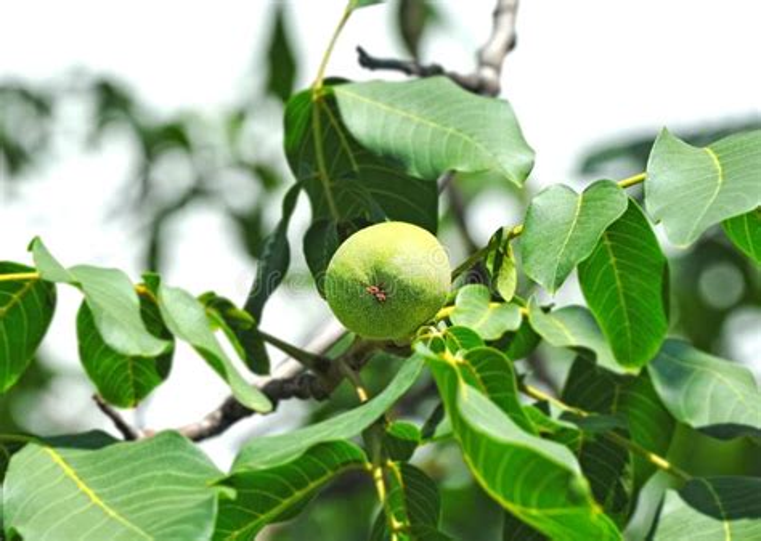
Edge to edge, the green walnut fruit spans 4.2 centimetres.
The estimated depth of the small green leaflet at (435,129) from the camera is 80.8 centimetres.
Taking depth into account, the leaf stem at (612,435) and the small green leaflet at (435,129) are 13.8 centimetres apart.
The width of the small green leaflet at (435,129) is 3.9 centimetres.
